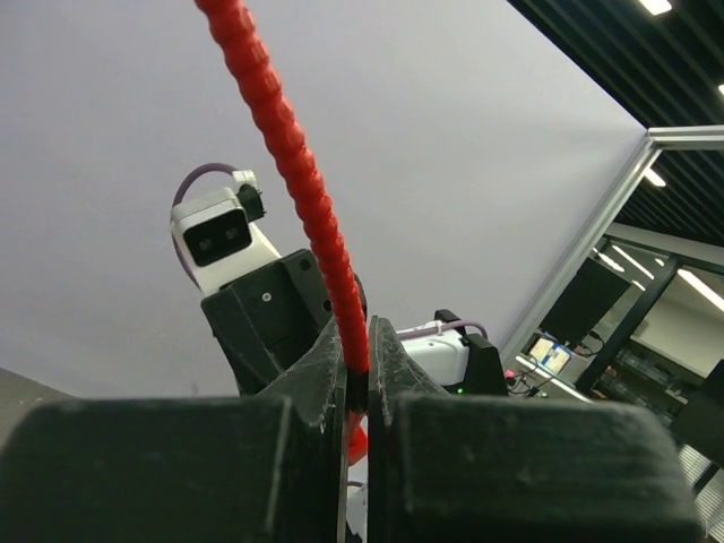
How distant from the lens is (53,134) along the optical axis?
0.646 m

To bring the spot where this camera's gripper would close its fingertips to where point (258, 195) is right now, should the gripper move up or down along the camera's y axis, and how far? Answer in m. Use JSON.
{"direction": "up", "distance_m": 0.069}

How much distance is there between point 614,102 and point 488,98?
264 mm

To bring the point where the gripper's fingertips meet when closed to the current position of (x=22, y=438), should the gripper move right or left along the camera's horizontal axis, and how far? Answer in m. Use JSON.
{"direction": "left", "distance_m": 0.024}

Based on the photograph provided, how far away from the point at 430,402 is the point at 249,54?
0.213 ft

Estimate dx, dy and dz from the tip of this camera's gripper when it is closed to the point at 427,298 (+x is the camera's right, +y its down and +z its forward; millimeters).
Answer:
(127, 31, 706)

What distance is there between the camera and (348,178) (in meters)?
0.760

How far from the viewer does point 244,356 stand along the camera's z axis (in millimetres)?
268

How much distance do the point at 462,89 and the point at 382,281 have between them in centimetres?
36.2

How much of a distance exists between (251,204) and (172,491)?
0.277 meters

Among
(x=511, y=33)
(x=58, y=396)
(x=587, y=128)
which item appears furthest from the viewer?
(x=587, y=128)

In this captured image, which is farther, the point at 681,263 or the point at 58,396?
the point at 681,263

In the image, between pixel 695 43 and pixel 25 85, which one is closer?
pixel 25 85

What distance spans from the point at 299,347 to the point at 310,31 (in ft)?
1.891

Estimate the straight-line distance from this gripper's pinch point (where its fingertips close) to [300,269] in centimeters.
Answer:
15.1

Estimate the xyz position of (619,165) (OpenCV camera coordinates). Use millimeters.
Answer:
(510, -213, 872)

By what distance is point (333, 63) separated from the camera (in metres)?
0.705

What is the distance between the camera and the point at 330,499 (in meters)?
0.067

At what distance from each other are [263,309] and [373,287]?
538mm

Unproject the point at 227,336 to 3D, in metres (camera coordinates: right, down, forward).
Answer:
(-0.082, 0.039, 0.271)

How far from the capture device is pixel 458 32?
73.4 cm

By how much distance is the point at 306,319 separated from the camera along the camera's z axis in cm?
30.1

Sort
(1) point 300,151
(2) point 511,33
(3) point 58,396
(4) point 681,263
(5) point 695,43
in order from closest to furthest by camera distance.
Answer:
(1) point 300,151 → (3) point 58,396 → (2) point 511,33 → (5) point 695,43 → (4) point 681,263

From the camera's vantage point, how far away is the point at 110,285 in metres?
0.721

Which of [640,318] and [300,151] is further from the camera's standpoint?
[640,318]

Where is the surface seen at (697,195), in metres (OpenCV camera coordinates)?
(2.724, -0.635, 3.565)

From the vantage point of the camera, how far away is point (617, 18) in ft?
8.007
